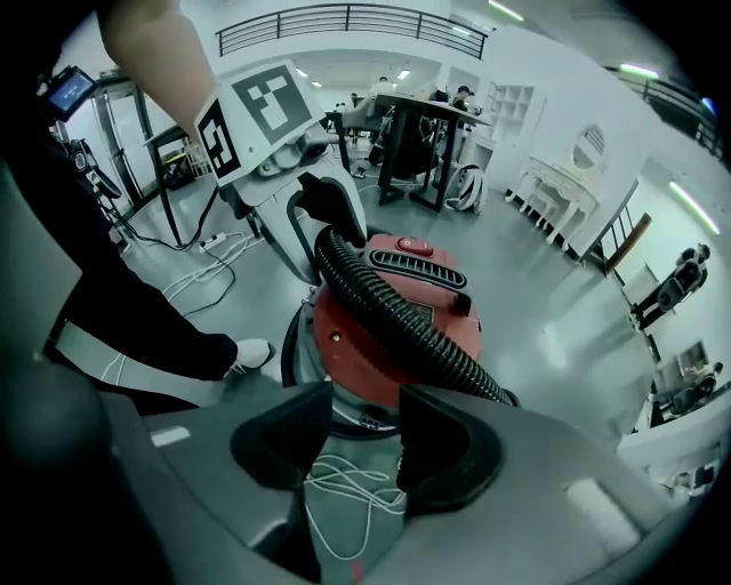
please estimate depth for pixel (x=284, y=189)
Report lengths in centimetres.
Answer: It's 12.9 centimetres away.
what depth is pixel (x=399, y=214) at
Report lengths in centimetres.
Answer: 119.5 centimetres from the camera.
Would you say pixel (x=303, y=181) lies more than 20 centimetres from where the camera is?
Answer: No.
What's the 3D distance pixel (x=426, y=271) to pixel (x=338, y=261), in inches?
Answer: Approximately 3.4 inches.
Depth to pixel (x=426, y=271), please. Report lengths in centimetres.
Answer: Maybe 16.5 centimetres.
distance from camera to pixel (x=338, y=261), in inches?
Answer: Approximately 6.0 inches.
